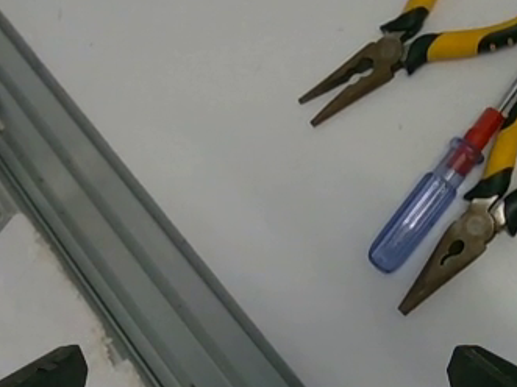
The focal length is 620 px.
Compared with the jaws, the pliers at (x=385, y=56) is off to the right.
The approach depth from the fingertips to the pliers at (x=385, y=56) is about 24 cm.
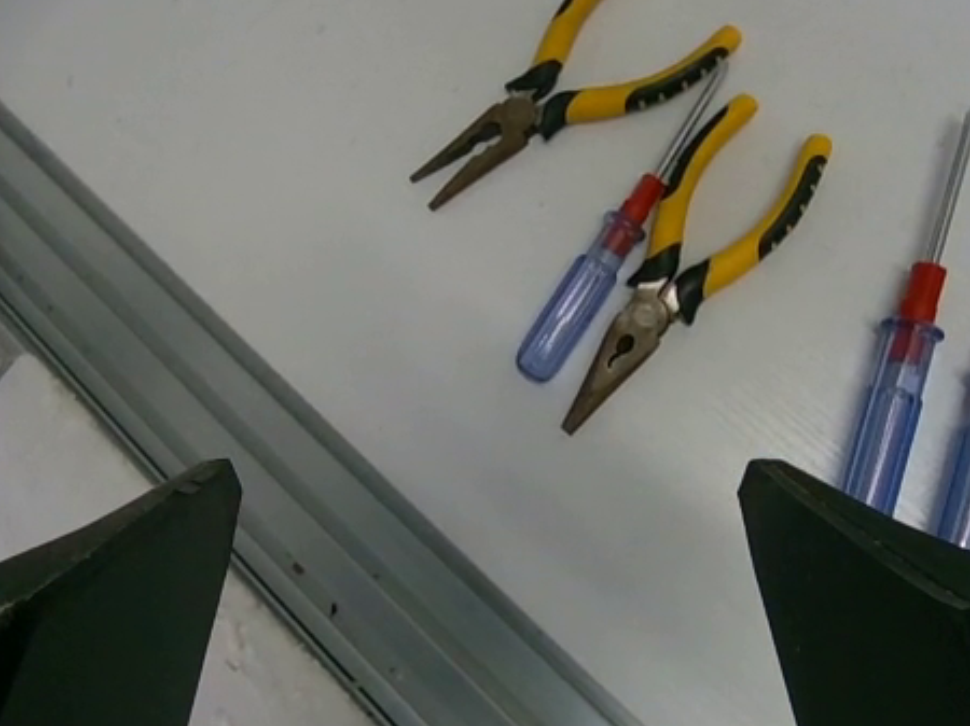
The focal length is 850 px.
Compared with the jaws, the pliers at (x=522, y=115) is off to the right.
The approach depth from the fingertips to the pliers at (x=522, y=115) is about 26 cm.
